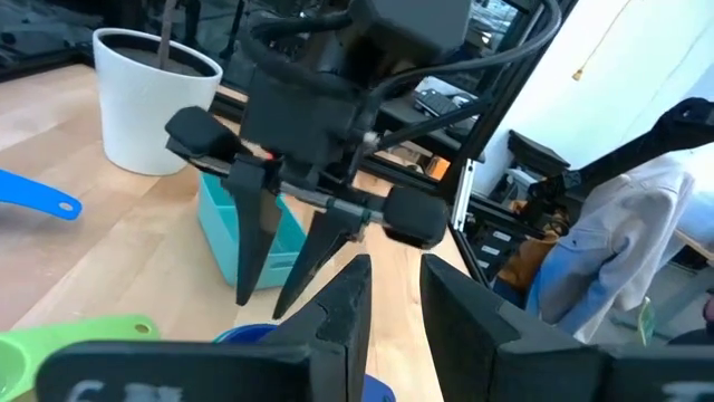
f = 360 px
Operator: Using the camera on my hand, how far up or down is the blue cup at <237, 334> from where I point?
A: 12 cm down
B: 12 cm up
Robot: A
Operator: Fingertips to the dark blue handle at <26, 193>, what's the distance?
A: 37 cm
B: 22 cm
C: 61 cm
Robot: A
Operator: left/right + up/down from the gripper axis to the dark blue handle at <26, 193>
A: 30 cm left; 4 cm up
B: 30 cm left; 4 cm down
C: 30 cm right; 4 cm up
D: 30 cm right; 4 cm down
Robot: B
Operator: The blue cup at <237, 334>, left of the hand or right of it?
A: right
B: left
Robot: B
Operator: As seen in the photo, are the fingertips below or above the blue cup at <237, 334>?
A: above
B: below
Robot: A
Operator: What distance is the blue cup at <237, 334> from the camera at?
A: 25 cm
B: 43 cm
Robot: A
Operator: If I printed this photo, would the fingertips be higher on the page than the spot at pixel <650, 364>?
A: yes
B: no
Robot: A
